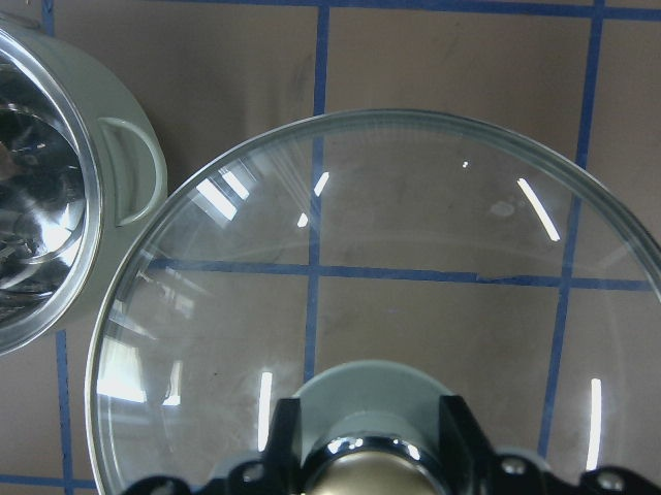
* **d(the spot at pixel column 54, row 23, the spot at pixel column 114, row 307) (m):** 0.35
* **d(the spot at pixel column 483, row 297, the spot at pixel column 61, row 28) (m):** 0.45
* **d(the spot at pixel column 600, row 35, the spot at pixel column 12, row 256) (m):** 0.54
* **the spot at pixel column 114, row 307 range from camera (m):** 0.19
